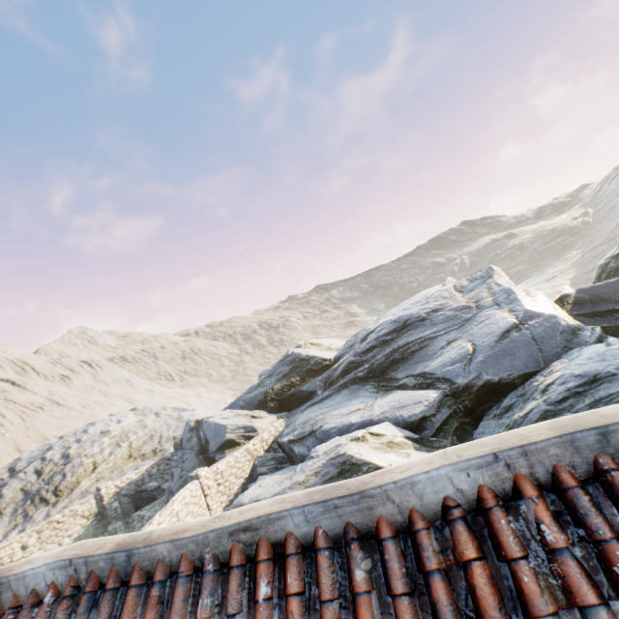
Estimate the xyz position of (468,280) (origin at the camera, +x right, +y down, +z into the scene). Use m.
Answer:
(9.69, -1.80, 18.86)

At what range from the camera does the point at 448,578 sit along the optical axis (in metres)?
1.48

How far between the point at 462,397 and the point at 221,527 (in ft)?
39.3

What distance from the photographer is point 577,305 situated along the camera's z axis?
1479cm

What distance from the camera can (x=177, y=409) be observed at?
30.7m

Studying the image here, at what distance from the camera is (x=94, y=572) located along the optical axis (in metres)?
2.14

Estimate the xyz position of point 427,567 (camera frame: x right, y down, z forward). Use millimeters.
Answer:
(570, 1250, 1501)

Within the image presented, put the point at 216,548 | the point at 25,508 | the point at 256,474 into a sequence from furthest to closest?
the point at 25,508 > the point at 256,474 > the point at 216,548

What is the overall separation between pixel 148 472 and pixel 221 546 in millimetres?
22102

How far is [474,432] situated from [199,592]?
12.3 m

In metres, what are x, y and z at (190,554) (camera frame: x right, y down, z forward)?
(-0.77, 1.57, 1.99)

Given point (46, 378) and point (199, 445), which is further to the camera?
point (46, 378)

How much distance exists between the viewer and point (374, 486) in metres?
1.76

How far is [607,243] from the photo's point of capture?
69062mm

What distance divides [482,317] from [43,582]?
16.0 metres

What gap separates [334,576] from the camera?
164 centimetres

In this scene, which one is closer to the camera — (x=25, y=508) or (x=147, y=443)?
(x=25, y=508)

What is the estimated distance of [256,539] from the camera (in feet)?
6.19

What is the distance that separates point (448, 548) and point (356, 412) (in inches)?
508

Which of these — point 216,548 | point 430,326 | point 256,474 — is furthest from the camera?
point 430,326

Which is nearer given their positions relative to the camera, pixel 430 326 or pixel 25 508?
pixel 430 326

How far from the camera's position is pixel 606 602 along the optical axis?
1.23 meters

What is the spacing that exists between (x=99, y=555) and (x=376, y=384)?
1541 cm
